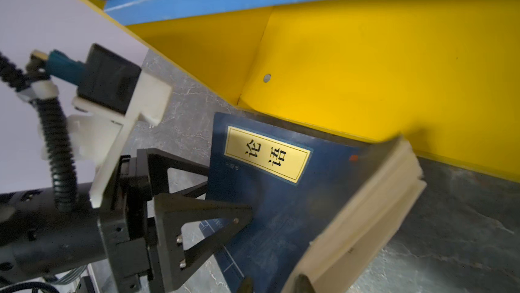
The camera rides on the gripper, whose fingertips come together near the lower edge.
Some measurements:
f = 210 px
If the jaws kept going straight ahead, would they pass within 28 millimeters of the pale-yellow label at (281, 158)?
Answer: Yes
